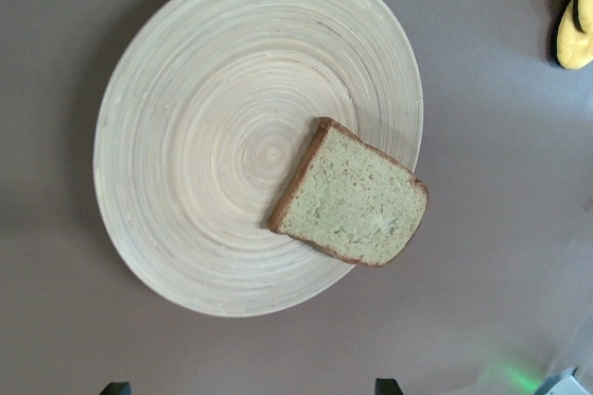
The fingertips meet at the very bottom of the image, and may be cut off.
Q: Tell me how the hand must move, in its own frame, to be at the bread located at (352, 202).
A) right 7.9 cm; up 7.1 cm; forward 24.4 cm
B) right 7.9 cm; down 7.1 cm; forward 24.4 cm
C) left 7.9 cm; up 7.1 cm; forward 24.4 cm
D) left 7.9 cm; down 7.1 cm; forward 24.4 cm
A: A)
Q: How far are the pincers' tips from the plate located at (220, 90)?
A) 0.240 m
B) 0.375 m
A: A)
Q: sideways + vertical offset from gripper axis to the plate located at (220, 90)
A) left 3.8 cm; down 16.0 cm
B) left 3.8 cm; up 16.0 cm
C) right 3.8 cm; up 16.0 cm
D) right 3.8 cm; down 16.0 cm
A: B)
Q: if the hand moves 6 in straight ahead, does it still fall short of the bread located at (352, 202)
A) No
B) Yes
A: B)
